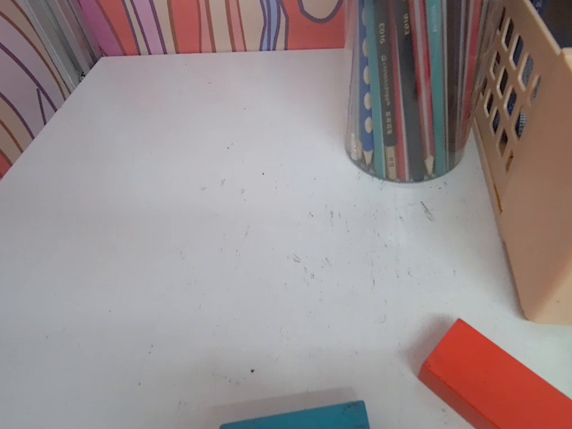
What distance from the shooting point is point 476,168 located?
24.6 cm

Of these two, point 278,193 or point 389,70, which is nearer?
point 389,70

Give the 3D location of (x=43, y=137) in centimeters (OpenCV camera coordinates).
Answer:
(-20.4, -5.9, 34.8)

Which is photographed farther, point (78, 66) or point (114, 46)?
point (114, 46)

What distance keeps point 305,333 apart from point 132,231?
5.24 inches

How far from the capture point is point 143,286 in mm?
220

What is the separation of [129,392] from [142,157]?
0.174 meters

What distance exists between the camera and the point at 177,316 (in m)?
0.203

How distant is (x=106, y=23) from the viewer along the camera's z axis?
429mm

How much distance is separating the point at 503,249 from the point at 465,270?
0.088 feet

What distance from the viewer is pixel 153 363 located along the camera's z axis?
187 millimetres

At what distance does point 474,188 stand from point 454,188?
0.012m

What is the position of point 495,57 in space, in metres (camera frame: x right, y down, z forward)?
(0.131, -0.090, 0.233)

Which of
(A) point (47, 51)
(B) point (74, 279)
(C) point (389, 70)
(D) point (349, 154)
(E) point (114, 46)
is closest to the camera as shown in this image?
(C) point (389, 70)

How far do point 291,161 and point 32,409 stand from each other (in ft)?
0.641

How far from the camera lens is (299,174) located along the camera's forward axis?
0.871 ft

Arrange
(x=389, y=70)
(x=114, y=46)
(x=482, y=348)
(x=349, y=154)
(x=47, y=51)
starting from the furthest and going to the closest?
1. (x=114, y=46)
2. (x=47, y=51)
3. (x=349, y=154)
4. (x=389, y=70)
5. (x=482, y=348)

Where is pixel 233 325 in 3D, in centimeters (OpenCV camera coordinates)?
(-2.6, 5.4, 19.4)

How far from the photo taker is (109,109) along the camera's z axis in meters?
0.358

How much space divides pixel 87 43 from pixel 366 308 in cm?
40.1

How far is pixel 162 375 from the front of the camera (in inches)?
7.17

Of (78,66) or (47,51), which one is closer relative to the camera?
(47,51)

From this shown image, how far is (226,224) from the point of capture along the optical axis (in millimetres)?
242
